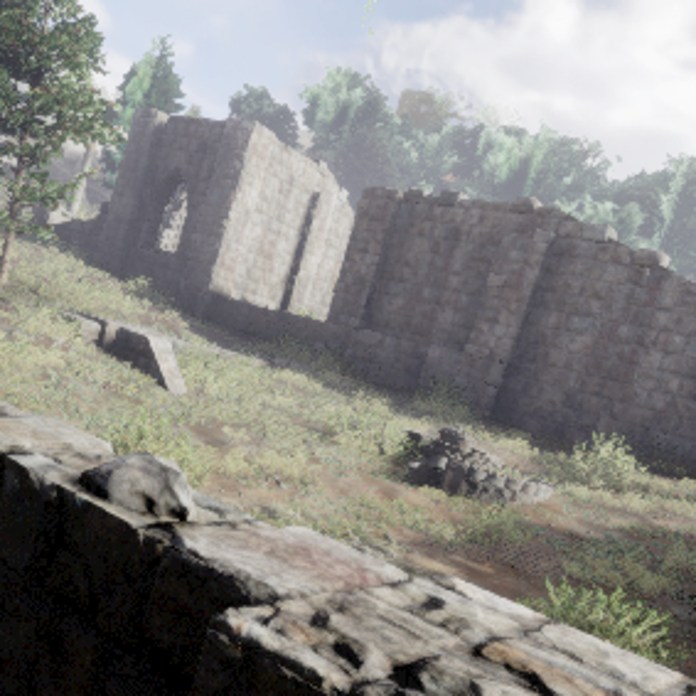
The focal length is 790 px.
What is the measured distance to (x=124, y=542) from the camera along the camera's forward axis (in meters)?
2.69

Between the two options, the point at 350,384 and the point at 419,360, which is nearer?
the point at 350,384

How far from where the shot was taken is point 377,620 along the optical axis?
2.25m

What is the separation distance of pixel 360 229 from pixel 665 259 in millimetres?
8742

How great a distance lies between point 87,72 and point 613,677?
2095 centimetres

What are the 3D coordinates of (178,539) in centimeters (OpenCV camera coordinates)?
(-58, 65, 259)

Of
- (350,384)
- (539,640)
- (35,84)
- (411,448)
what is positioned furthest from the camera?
(350,384)

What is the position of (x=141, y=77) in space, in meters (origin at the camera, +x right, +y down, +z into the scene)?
(-11.45, -14.54, 44.51)

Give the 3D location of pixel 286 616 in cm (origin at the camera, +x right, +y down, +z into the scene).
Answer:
(-16, 73, 208)

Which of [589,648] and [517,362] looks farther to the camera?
[517,362]

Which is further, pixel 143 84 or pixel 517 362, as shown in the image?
pixel 143 84

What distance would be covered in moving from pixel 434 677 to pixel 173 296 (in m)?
28.6

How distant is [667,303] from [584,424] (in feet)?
11.3

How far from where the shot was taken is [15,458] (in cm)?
315

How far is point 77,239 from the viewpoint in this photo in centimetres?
3235

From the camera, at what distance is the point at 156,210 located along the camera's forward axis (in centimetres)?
3085

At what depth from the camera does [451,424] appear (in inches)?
818

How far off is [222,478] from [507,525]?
4.59 metres

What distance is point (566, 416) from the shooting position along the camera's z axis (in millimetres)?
22337

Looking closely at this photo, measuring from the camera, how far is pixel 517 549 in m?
12.7

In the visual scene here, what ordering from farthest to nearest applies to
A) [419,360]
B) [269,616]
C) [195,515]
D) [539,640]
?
[419,360]
[195,515]
[539,640]
[269,616]

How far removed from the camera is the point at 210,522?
2.99 metres

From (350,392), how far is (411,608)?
19.9m
